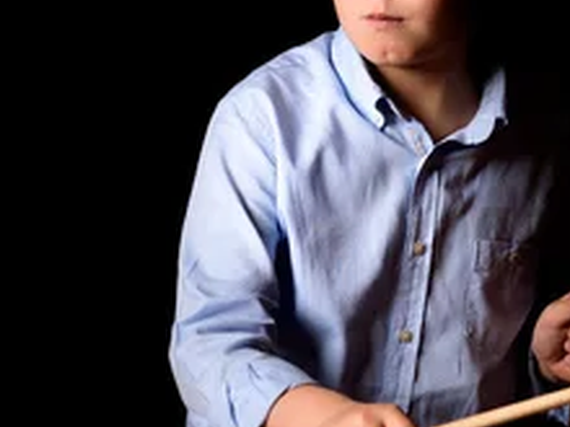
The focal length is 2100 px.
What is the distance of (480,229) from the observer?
1731 millimetres

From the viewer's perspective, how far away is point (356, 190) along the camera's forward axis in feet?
5.53

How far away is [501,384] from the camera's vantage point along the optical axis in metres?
1.74

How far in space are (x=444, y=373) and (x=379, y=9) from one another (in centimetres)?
30

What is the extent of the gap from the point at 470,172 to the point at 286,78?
6.7 inches

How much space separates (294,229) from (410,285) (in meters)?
0.11

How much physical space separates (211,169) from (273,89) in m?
0.08

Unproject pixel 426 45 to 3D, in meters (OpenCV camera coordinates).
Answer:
(0.11, -0.13, 1.68)

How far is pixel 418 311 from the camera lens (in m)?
1.69

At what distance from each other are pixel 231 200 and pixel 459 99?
228mm

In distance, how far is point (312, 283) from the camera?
65.7 inches

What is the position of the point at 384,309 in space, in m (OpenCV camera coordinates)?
(0.08, 0.08, 1.69)

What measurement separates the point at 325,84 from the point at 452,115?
115 mm

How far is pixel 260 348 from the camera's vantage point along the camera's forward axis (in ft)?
5.12

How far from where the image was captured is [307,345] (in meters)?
1.68

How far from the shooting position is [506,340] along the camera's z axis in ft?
5.72

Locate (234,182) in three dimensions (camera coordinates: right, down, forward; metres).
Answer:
(-0.04, -0.02, 1.66)
